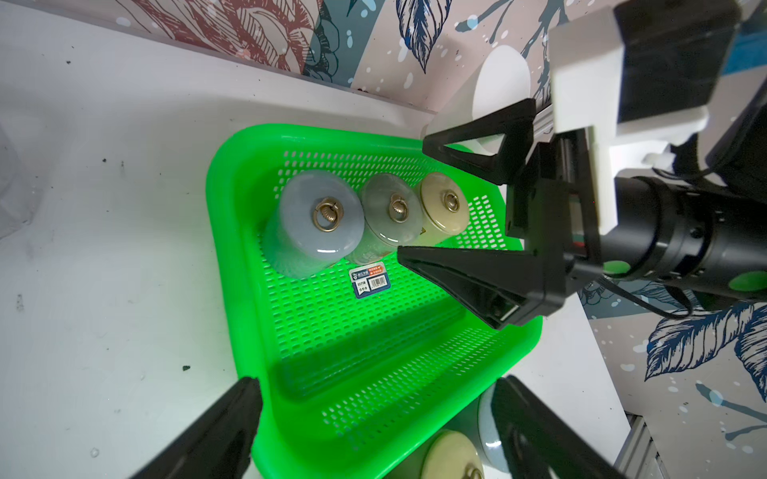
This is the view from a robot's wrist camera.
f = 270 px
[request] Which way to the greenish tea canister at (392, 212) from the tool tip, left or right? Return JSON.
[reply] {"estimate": "right"}
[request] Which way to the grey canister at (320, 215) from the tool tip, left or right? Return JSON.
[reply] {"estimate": "left"}
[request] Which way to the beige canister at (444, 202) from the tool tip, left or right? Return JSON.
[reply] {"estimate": "right"}
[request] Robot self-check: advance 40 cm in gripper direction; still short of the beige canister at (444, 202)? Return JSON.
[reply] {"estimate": false}
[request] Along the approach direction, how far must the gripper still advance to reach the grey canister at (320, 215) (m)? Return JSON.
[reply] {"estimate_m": 0.144}
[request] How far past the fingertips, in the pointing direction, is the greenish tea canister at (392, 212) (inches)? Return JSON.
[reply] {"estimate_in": 7.3}
